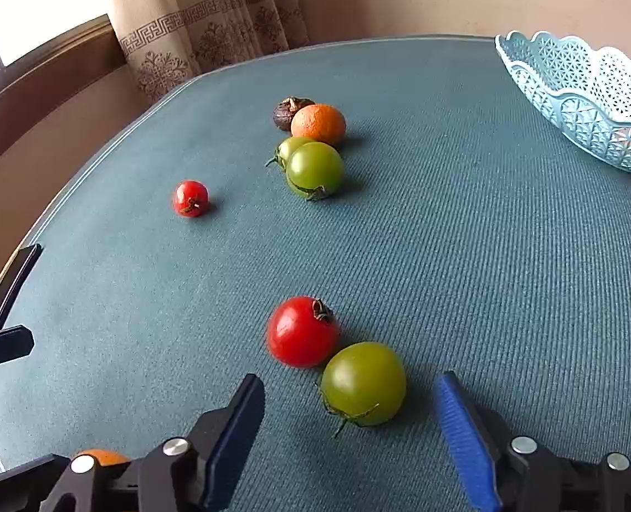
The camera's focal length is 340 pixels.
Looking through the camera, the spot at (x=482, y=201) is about 172 mm away.
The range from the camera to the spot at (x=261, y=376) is 141 mm.
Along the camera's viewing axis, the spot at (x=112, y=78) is 630 mm out.
